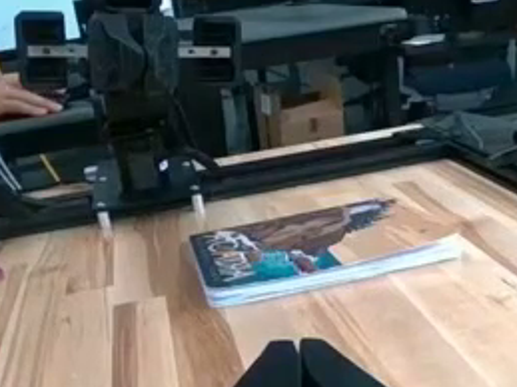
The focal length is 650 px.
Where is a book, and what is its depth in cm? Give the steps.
Pixel: (364, 240)
Edges: (200, 272), (455, 221)
Size in the image = √((455 - 200)² + (272 - 221)²) = 260 px
Physical size ≈ 24.0 cm
Distance from the camera = focal length · physical size / size in the image = 650 · 24.0 / 260 = 60.0 cm
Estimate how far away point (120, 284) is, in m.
0.570
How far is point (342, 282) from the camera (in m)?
0.519
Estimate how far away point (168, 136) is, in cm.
74.9
